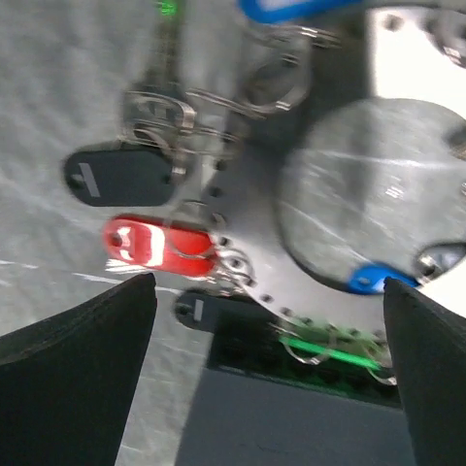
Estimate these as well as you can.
### Relative to the blue tag at (370, 276), tell me if the red tag at (136, 237) is right or left in the image.
left

### Would the fingertips stop short of the blue tag at (370, 276) with the gripper advancing 5 cm? Answer yes or no.
No.

